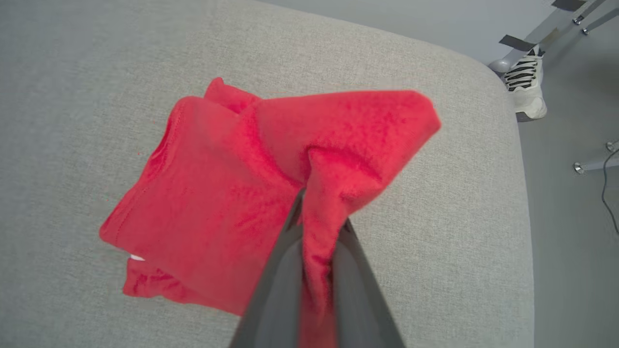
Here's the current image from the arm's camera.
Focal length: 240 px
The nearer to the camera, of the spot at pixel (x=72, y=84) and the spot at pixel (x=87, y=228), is the spot at pixel (x=87, y=228).
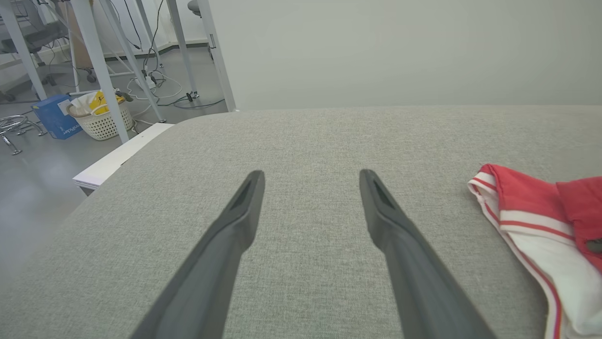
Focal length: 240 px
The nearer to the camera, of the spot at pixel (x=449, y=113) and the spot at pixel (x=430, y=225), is the spot at pixel (x=430, y=225).
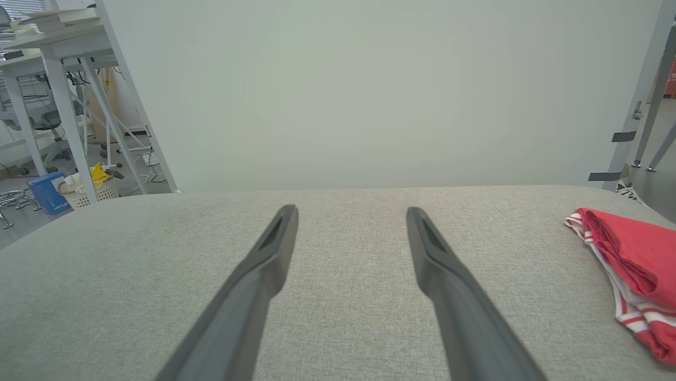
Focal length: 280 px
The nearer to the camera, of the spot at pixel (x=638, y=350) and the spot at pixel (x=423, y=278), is the spot at pixel (x=423, y=278).
